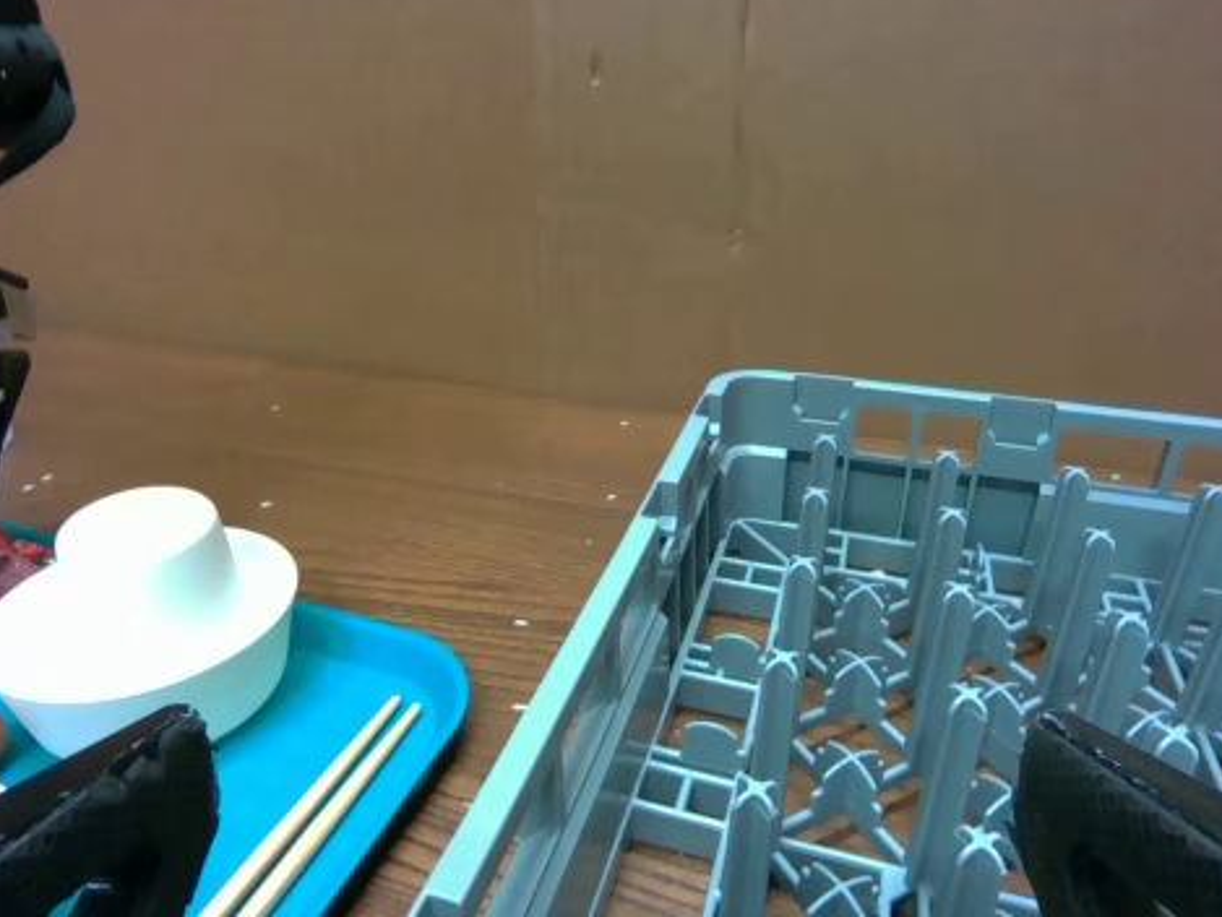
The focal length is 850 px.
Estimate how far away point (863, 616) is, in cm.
37.9
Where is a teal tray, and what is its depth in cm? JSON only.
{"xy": [363, 660], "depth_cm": 38.7}
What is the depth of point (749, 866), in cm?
21.7
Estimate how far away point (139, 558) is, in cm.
31.5
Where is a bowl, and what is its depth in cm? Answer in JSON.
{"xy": [142, 629], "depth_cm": 31.9}
